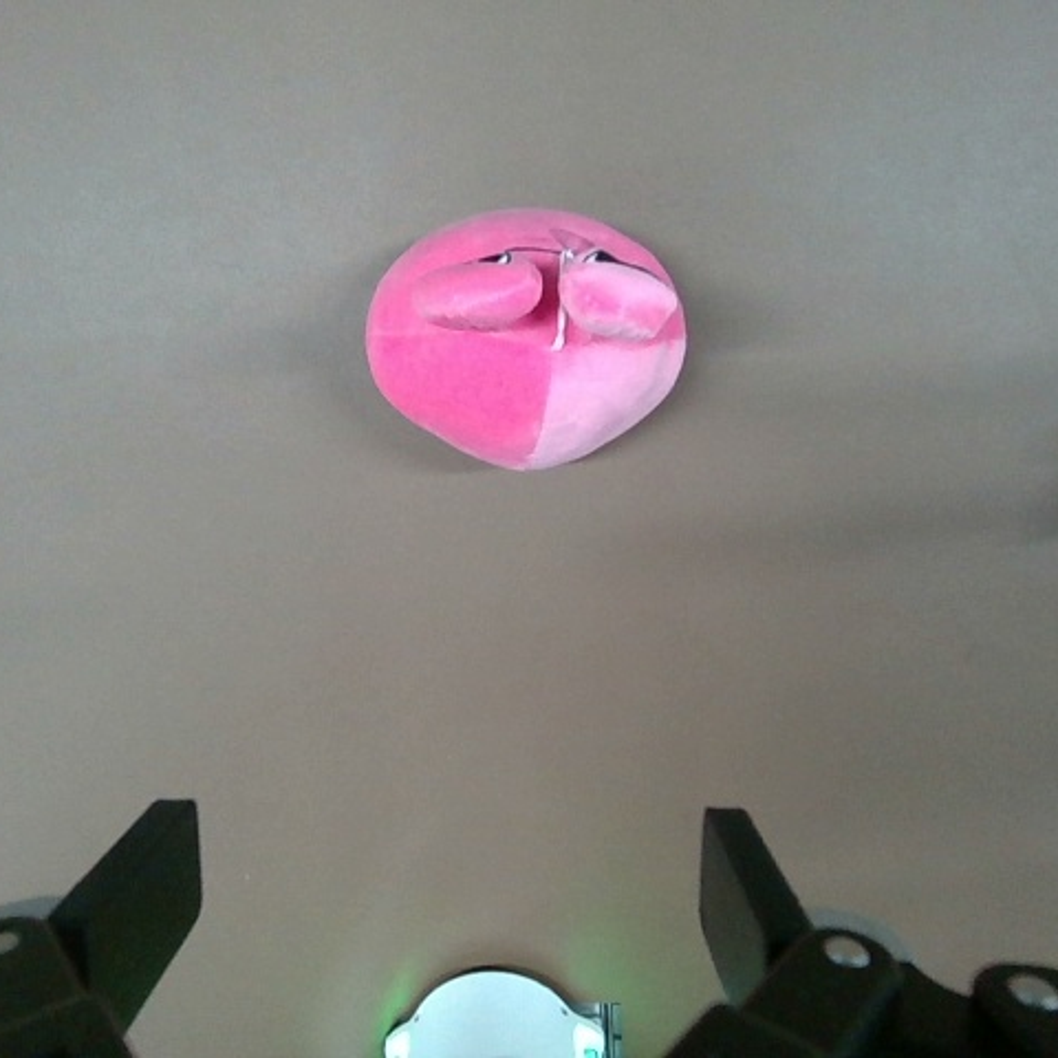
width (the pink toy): 17 centimetres
